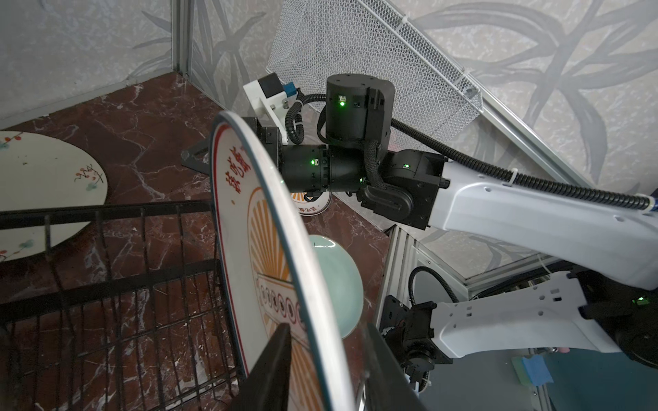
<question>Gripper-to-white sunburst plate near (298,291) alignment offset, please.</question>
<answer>Left: 0.9 centimetres, up: 3.7 centimetres.</answer>
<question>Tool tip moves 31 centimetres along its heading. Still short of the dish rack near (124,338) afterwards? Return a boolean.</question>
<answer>False</answer>
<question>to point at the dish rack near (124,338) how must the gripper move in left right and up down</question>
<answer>Left: 26.8 centimetres, down: 19.8 centimetres.</answer>
